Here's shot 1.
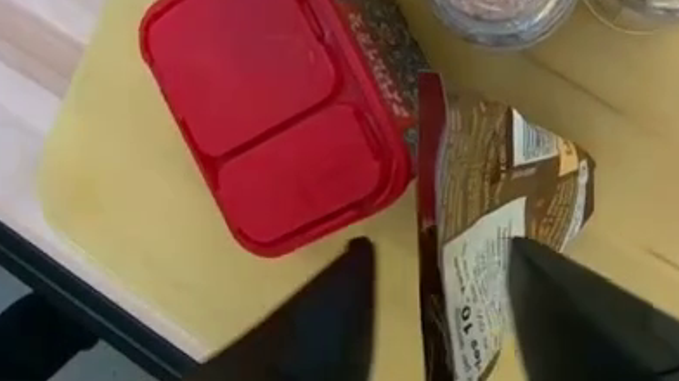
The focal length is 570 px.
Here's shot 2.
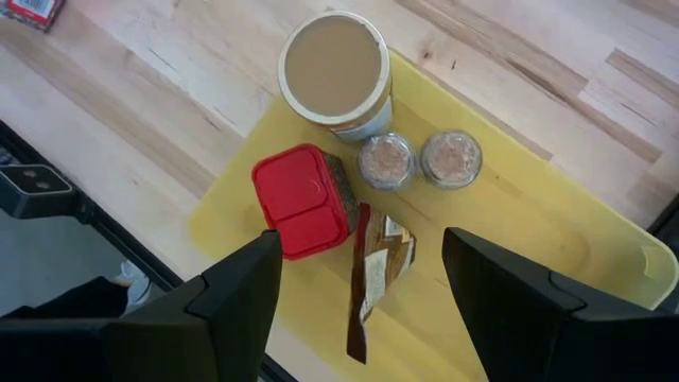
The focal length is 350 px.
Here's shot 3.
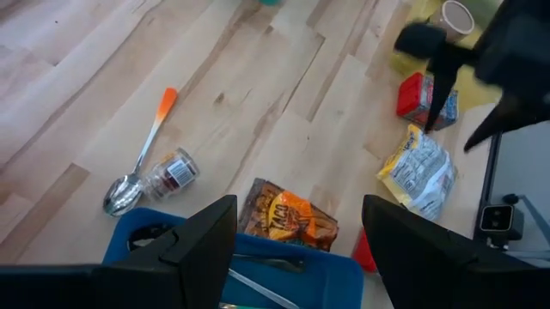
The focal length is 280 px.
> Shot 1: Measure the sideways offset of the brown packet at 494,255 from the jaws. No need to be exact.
1 centimetre right.
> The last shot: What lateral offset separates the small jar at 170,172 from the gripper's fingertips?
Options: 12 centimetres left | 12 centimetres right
12 centimetres left
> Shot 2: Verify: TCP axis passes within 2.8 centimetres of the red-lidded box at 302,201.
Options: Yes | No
No
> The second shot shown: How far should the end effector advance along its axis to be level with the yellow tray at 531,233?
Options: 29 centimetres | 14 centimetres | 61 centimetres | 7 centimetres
14 centimetres
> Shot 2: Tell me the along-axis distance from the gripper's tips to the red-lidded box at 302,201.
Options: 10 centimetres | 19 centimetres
10 centimetres
